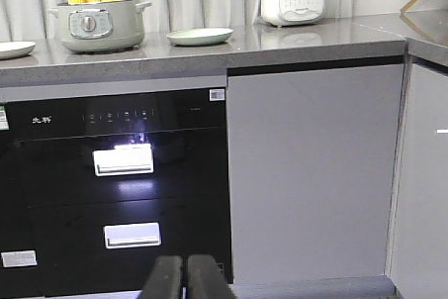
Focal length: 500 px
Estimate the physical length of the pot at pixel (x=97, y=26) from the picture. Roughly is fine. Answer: 23 centimeters
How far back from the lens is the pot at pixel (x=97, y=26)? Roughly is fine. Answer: 133 centimeters
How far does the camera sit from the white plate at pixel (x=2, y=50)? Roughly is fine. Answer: 138 centimeters
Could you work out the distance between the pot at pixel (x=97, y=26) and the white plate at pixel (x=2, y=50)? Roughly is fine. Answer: 28 centimeters
